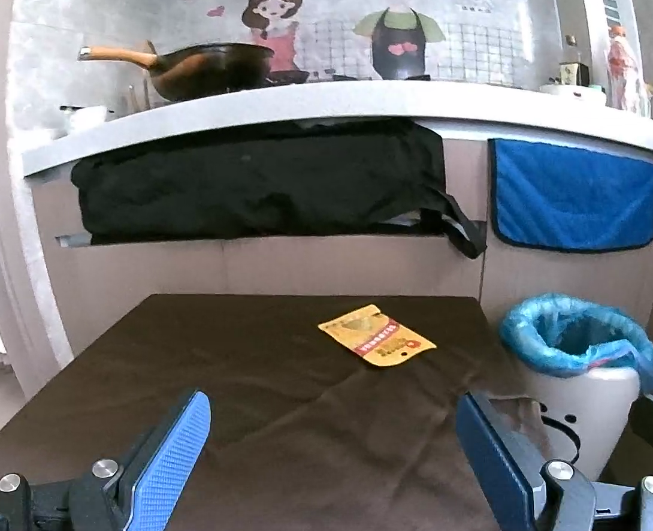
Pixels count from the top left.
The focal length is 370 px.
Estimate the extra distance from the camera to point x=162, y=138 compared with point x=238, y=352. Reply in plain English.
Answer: Point x=162, y=138 is farther by 109mm.
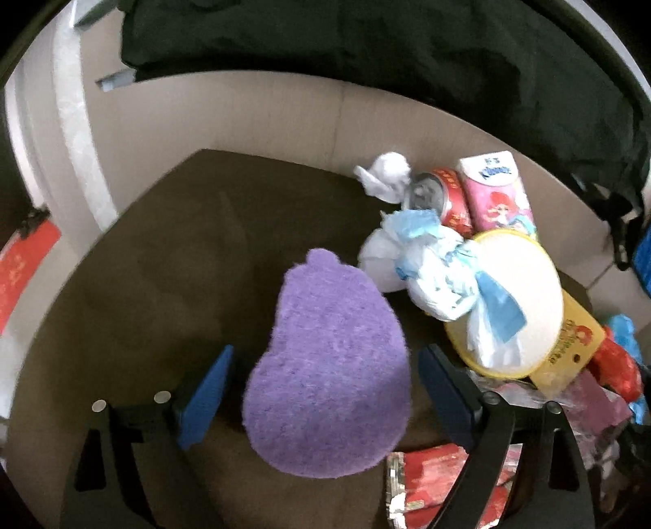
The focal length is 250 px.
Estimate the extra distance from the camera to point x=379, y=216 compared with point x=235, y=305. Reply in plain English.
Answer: Point x=379, y=216 is farther by 75mm.
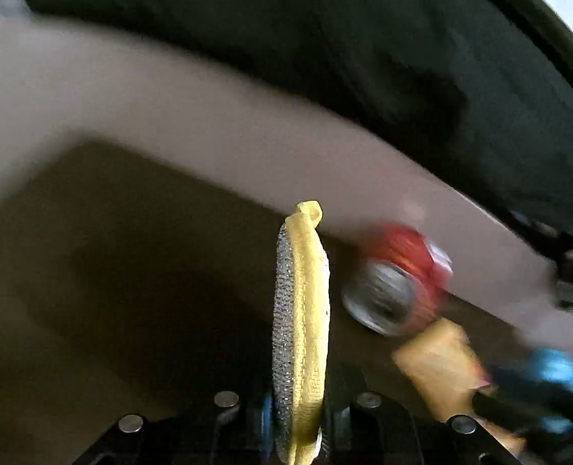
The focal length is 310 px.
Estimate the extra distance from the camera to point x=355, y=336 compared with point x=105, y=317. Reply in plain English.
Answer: Point x=355, y=336 is farther by 66mm.
